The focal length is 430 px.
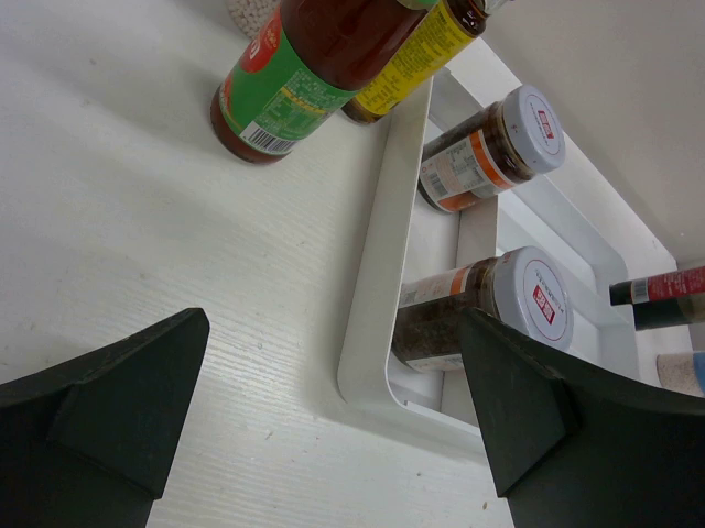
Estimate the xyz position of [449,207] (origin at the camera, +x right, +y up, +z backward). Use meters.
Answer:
(0.085, 0.050, -0.344)

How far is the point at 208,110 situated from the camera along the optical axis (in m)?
0.245

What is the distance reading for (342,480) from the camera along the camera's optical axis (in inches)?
9.33

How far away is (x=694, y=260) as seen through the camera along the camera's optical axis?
2.740ft

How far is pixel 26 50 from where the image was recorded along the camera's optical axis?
19.4cm

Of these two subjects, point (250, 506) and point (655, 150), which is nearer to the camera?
point (250, 506)

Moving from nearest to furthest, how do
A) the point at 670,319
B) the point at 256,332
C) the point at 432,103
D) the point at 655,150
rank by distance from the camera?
1. the point at 256,332
2. the point at 432,103
3. the point at 670,319
4. the point at 655,150

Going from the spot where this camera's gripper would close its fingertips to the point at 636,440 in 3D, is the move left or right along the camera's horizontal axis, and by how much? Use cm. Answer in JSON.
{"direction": "right", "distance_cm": 4.5}

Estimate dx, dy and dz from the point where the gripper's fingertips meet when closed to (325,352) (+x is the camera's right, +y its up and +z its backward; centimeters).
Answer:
(-0.6, -3.2, -10.3)

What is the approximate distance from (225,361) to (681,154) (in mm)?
729

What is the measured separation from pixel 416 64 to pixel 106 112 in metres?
0.181

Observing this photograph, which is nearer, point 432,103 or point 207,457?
point 207,457

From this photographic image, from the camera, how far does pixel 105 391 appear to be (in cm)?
8.9

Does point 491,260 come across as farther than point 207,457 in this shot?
Yes

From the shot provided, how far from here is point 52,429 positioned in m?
0.073

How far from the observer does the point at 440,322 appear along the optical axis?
9.80 inches

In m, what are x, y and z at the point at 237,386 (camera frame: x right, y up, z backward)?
(-0.053, -0.058, -0.214)

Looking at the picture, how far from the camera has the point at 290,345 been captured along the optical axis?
239 millimetres

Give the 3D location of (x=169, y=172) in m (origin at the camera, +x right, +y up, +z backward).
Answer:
(-0.090, 0.051, -0.221)

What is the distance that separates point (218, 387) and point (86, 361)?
118 millimetres

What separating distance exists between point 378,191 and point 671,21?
1.464ft

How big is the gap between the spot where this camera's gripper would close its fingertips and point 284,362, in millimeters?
95

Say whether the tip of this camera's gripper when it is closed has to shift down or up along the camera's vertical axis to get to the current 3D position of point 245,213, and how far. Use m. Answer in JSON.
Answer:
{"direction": "up", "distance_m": 0.048}

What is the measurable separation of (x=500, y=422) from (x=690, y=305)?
1.666 ft

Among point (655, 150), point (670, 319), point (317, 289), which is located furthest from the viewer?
point (655, 150)

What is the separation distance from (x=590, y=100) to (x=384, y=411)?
1.850ft

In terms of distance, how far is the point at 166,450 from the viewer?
119 millimetres
